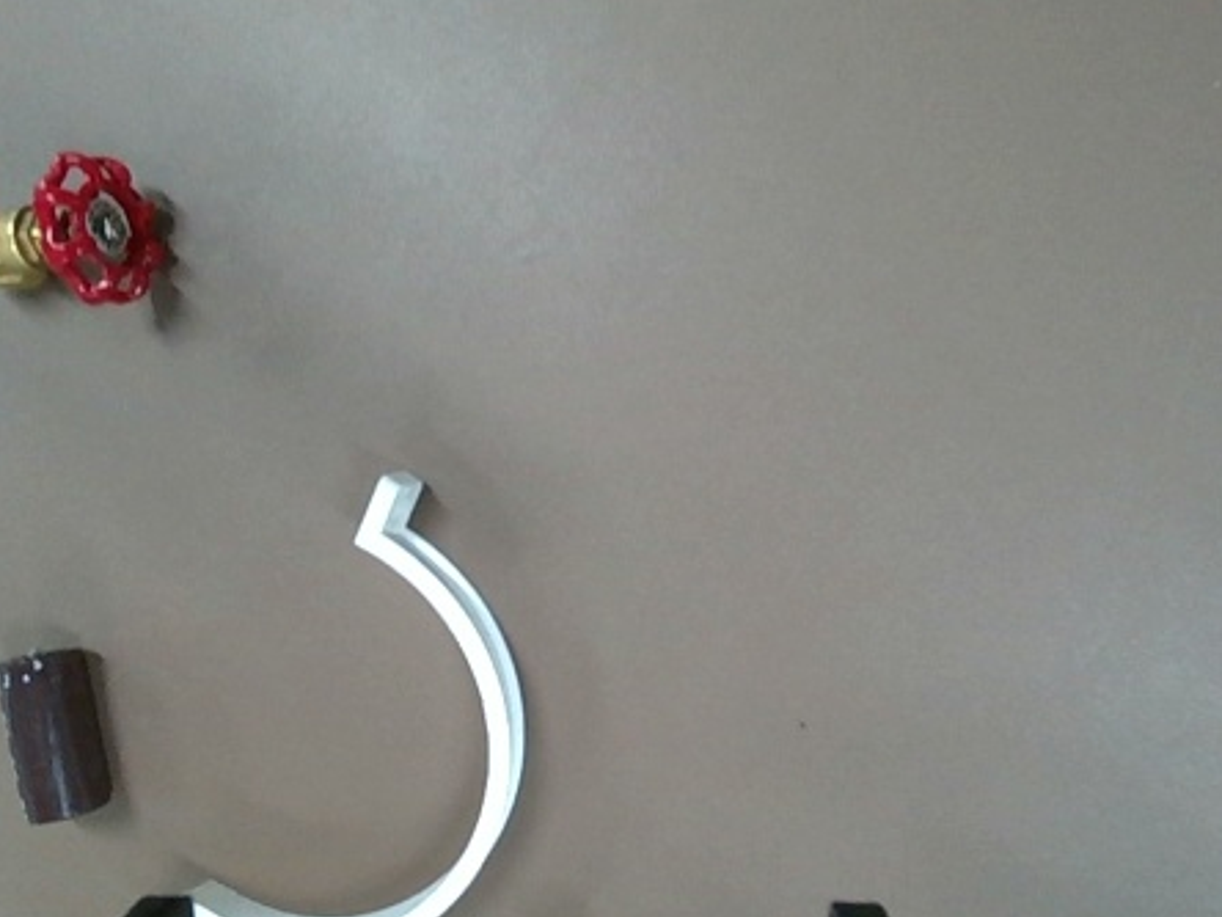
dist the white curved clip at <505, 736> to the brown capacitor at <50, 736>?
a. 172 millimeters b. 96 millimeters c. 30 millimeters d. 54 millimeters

a

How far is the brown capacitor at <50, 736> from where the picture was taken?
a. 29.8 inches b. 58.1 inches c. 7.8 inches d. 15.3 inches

d

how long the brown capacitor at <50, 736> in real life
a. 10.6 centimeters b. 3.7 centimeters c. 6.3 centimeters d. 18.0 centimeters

c

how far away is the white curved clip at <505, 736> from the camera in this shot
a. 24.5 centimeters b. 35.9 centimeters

b

